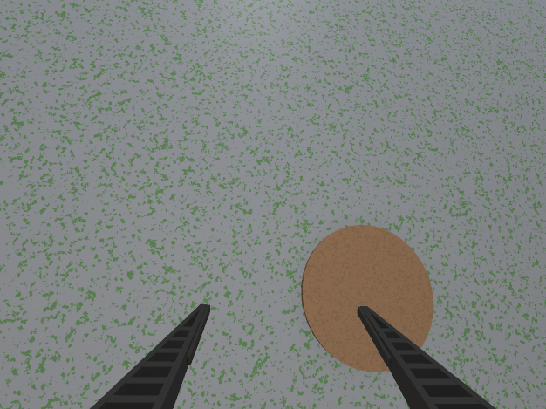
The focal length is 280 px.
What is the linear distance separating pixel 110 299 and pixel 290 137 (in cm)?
17.5

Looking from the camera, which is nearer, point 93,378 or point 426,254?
point 93,378

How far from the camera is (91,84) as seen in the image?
0.709 feet

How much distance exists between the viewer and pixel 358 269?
205 millimetres

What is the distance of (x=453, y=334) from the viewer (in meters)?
0.208

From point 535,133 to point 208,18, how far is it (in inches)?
13.31

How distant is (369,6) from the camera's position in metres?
0.290

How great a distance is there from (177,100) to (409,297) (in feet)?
0.775

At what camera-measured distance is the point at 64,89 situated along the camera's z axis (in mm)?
211

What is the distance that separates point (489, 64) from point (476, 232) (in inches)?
7.59

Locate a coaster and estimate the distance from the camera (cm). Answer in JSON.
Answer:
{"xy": [371, 282], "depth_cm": 20.4}

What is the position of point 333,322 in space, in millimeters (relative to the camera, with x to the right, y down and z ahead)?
(42, 82, 192)

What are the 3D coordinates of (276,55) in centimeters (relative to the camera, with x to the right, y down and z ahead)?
(0.3, -13.6, 25.3)

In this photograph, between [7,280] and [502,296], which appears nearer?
[7,280]

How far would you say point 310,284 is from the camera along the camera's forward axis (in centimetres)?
19.7

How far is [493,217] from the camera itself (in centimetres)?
24.2

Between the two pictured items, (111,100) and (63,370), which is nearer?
(63,370)

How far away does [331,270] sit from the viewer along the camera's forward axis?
0.202m
